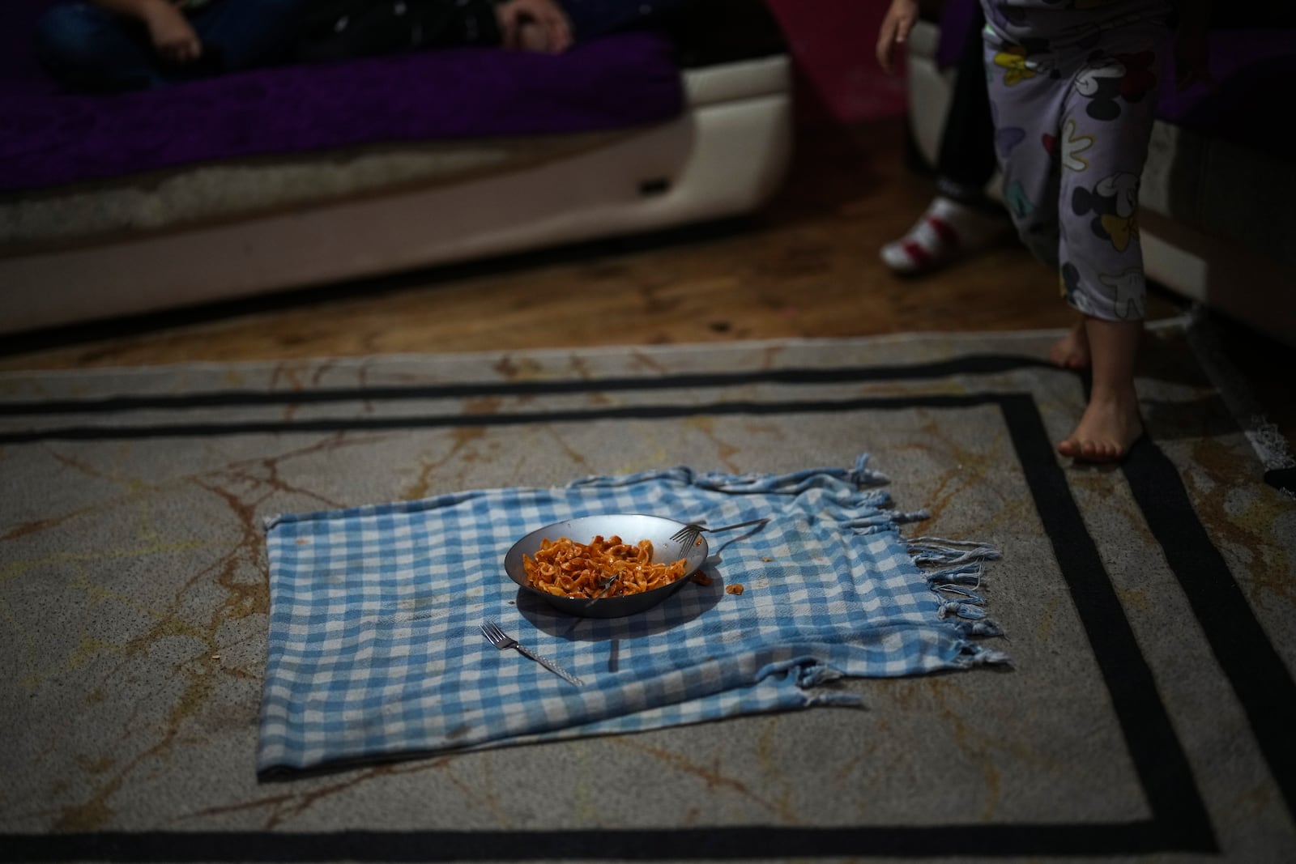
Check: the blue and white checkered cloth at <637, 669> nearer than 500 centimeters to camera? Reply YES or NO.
YES
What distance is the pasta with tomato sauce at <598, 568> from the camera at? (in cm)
approximately 220.7 centimeters
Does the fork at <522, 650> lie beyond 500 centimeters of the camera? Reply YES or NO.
NO
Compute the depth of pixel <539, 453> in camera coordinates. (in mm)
approximately 2625 millimeters
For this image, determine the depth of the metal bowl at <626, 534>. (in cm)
approximately 228.3 centimeters
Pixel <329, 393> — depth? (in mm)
approximately 2854 millimeters
